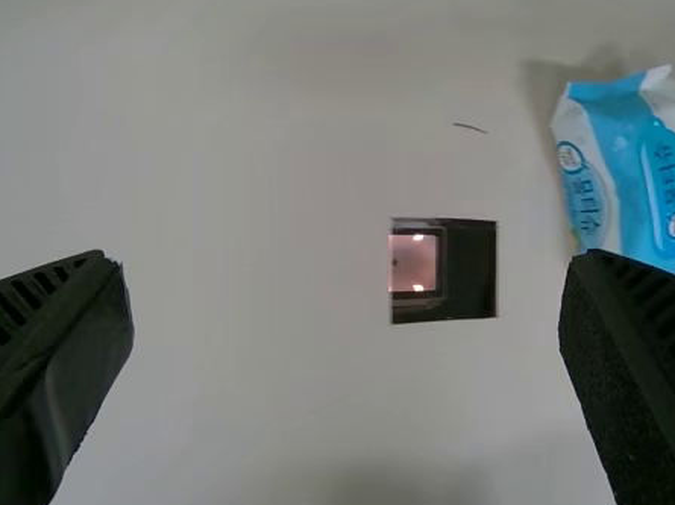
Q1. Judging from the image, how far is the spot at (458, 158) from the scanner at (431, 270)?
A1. 7.0 cm

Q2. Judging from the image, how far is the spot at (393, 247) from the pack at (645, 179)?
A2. 15.0 cm

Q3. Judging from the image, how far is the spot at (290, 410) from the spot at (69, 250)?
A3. 13.7 cm

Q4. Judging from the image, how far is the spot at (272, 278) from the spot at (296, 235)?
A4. 2.6 cm

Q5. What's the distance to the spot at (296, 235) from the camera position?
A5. 32.4 cm

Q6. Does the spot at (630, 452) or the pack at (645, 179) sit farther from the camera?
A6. the pack at (645, 179)

